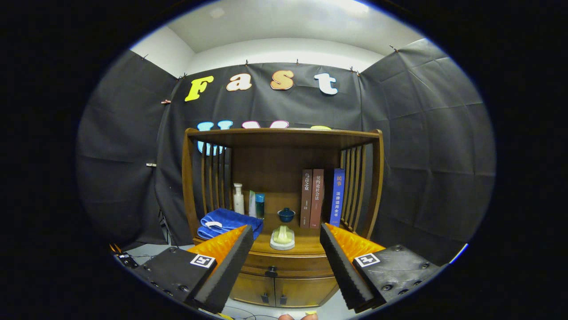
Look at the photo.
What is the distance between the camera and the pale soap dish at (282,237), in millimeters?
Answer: 382 millimeters
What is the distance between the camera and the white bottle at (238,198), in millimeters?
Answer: 574 millimeters
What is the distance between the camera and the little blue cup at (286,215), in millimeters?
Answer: 571 millimeters
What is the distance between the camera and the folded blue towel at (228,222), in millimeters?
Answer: 419 millimeters
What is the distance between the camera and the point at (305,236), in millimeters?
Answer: 452 millimeters
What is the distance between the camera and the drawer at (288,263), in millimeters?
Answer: 336 millimeters
